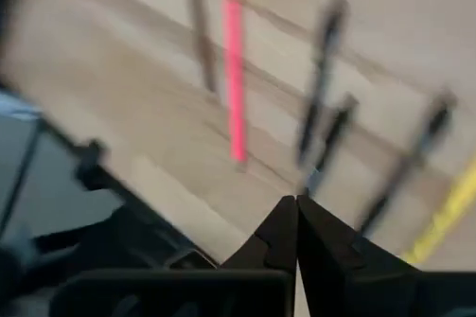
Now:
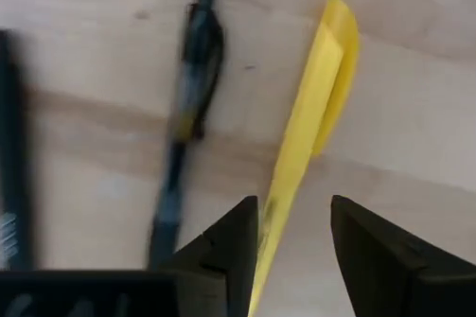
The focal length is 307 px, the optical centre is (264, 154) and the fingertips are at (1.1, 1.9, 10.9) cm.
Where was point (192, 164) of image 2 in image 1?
[408, 176]
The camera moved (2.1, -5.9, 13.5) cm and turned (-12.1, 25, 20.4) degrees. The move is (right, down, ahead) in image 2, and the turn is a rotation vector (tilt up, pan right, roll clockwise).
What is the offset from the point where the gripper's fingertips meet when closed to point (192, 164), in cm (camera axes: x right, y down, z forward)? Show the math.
Same point in image 1: (408, 176)
Lens distortion: small
With the camera's turn undone = (408, 176) rotated by (12.1, -25, -20.4) degrees = (256, 87)
Parallax in y = 87 - 164 = -77 px
Pixels from centre = 87 - 154 = -67 px
Depth = (focal length * move down - pixels from centre * move ahead) / parallax = (307 * (-5.9) - (-67) * 13.5) / (-77) = (-1811.3 - (-904.5)) / (-77) = -906.8 / (-77) = 11.8 cm
Right of the camera = (x - centre x) * depth / focal length = (192 - 264) * 11.8 / 307 = -2.8 cm
Down from the camera = (y - centre y) * depth / focal length = (164 - 154) * 11.8 / 307 = 0.4 cm
From the fingertips = (right, down, depth) - fingertips = (-2.8, 0.4, 11.8) - (1.1, 1.9, 10.9) = (-3.9, -1.5, 0.9) cm
Between the fingers? maybe
